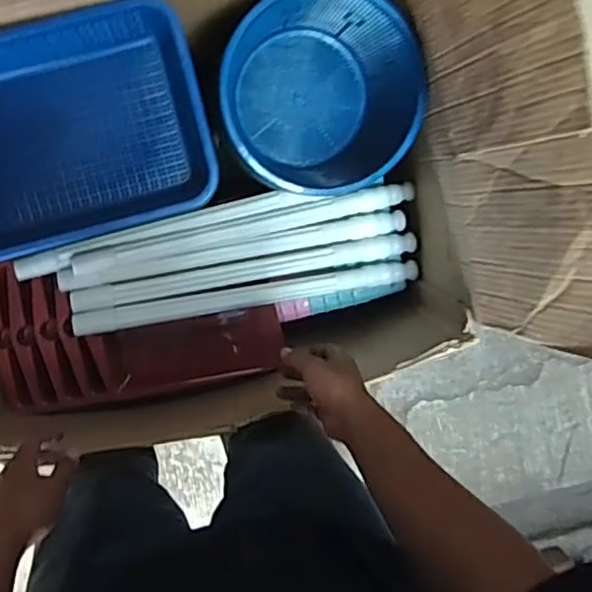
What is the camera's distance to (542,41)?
0.56 metres

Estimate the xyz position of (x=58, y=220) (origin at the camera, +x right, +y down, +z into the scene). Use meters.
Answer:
(-0.327, -0.105, 0.804)

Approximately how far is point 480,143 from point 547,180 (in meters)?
0.10

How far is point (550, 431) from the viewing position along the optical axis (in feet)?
4.68

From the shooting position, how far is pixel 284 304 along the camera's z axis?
97.0 centimetres

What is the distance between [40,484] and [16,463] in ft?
0.11

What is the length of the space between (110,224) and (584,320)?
549 millimetres

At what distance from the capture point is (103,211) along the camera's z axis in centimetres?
81.7

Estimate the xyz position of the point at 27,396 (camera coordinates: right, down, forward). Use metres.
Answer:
(-0.386, 0.142, 0.850)

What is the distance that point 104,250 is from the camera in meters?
0.82

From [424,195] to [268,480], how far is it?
0.47m

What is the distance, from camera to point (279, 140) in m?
0.90

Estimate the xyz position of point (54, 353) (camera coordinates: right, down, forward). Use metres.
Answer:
(-0.351, 0.081, 0.859)

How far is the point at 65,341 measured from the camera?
0.86 meters

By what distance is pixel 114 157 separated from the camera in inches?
31.56

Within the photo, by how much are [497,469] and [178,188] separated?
98.4 cm

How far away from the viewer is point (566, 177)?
591mm

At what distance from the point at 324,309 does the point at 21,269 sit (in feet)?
1.49
